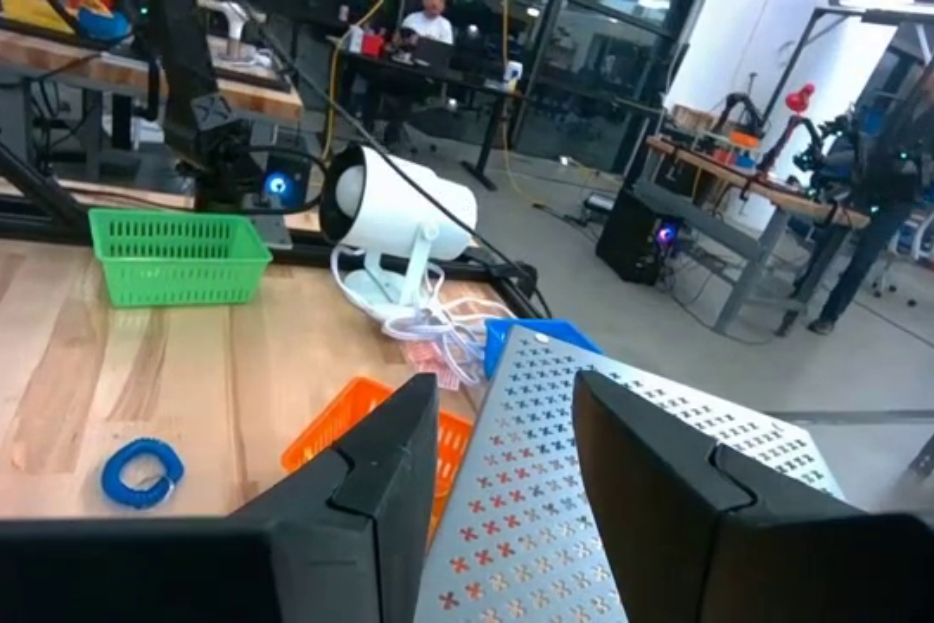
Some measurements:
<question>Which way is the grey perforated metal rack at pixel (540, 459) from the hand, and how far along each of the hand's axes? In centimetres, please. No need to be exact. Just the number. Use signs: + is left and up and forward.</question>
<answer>(-3, -12, +16)</answer>
